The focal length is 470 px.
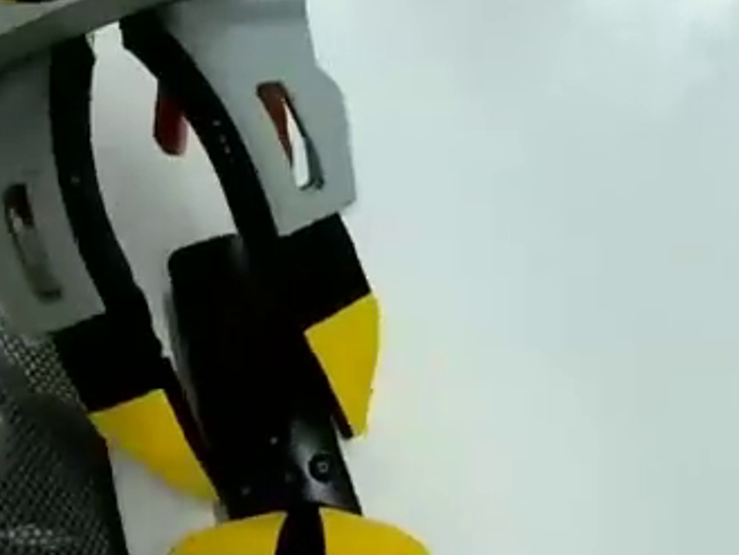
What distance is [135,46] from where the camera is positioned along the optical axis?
3.44 inches

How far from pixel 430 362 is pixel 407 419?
22mm

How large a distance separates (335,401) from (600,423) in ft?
0.35

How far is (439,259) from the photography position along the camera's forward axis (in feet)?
0.60

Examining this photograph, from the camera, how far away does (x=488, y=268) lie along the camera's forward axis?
18.6 cm

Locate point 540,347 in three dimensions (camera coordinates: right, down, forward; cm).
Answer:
(6.6, 2.6, 17.3)

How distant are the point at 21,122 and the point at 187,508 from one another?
12.1 cm

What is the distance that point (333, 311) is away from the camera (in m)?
0.12

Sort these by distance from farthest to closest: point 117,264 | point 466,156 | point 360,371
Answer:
1. point 466,156
2. point 360,371
3. point 117,264

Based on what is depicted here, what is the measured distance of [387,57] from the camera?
0.24m

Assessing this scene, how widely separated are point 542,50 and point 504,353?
0.691ft

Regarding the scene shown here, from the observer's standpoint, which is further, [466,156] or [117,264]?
[466,156]

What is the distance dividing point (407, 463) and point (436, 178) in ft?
0.39

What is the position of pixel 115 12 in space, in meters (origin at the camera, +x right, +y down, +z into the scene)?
(-0.045, -0.050, 0.068)

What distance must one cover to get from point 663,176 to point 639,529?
0.19m

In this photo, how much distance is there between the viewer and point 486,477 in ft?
0.49

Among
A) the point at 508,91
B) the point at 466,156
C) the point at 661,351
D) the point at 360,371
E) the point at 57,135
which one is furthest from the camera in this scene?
the point at 508,91

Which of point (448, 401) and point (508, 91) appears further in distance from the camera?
point (508, 91)

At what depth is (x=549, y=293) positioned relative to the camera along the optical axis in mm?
185

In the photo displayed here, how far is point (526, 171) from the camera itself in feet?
0.70

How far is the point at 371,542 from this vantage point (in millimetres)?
84

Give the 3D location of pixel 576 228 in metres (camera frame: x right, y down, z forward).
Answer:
(0.095, -0.022, 0.202)
